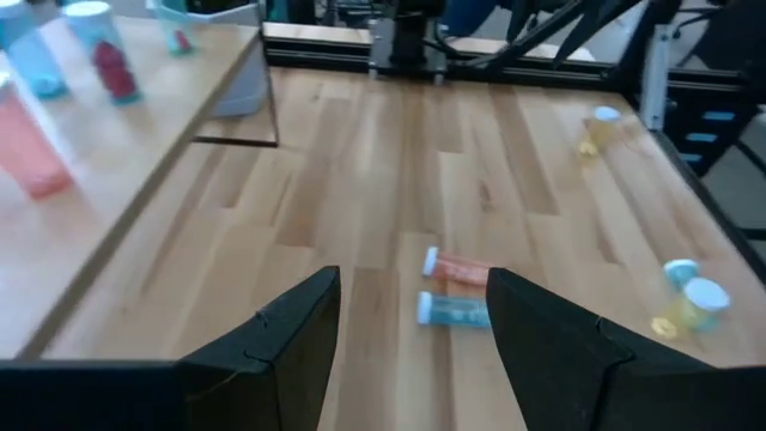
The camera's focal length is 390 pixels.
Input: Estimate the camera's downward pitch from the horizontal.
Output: 46°
